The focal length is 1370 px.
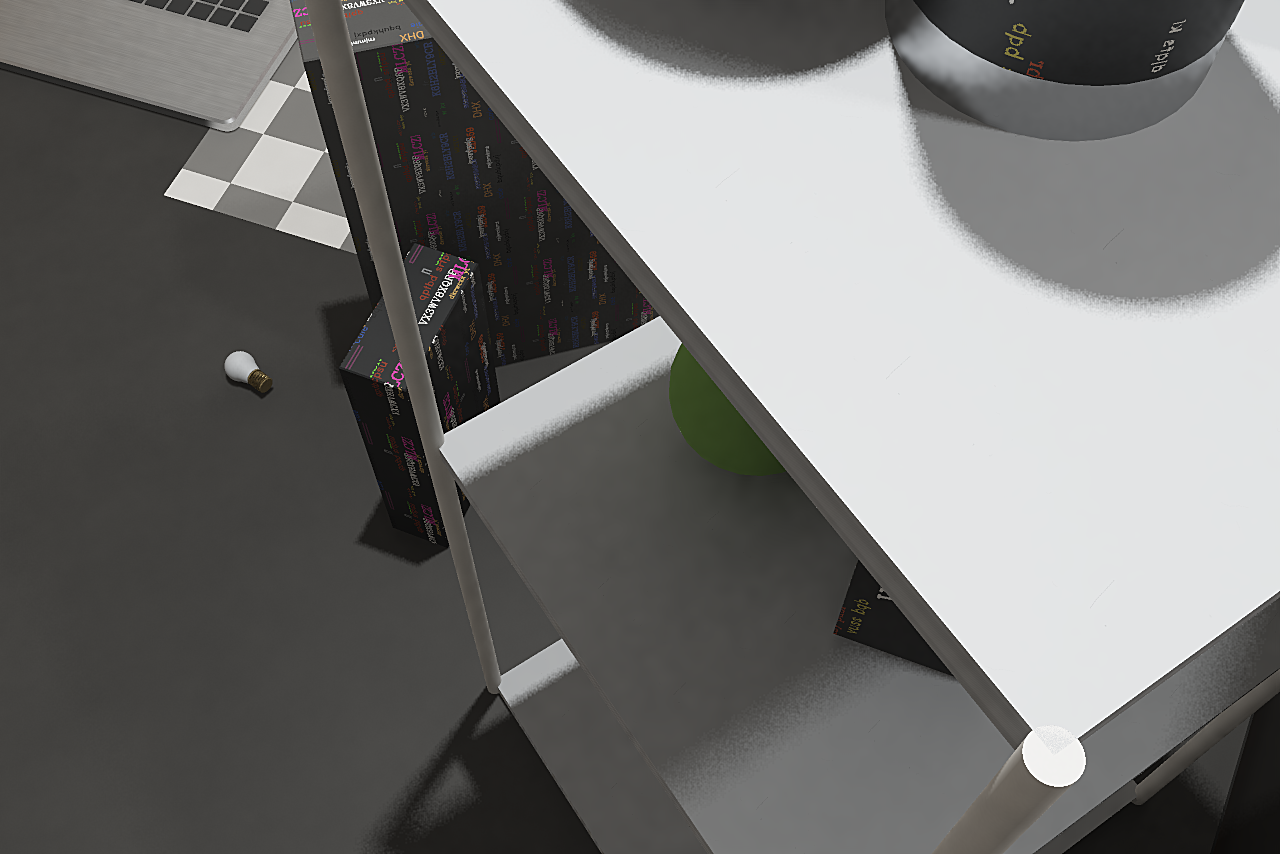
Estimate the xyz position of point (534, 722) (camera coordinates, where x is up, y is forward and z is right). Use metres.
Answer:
(-0.172, 0.795, -0.061)

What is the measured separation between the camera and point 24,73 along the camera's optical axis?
3.477 feet

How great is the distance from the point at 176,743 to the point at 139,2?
2.001 feet

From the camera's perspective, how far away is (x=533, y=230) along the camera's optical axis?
817 mm

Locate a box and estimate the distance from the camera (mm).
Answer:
(452, 376), 761 mm

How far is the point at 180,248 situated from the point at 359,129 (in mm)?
637

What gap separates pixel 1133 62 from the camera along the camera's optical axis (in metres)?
0.248

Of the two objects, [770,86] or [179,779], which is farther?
[179,779]

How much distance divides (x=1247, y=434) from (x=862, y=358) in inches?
2.60

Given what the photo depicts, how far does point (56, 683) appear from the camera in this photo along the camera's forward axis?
0.816 m

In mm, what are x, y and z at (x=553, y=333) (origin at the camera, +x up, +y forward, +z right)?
(63, 915, -58)

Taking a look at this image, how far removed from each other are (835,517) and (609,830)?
0.575 m

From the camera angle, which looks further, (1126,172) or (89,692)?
(89,692)

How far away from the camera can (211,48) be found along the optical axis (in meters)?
1.063

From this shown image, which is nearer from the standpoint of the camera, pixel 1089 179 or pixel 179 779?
pixel 1089 179

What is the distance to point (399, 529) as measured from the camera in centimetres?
86.7

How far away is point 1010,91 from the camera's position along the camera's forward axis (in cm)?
25.8

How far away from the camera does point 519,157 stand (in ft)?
2.493
